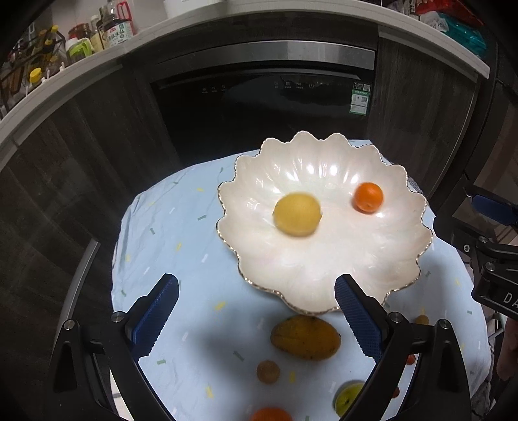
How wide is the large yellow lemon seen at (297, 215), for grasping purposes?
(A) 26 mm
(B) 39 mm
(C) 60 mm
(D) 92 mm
(C)
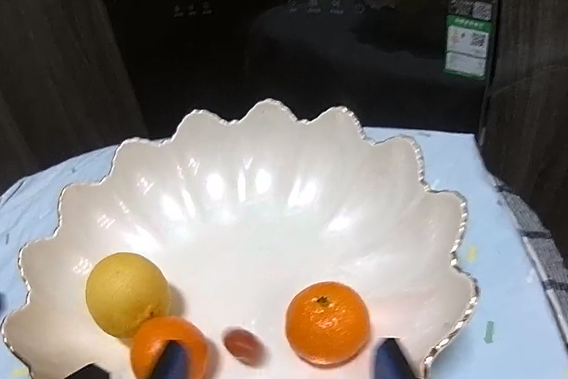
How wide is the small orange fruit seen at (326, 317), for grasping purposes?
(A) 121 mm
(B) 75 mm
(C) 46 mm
(C)
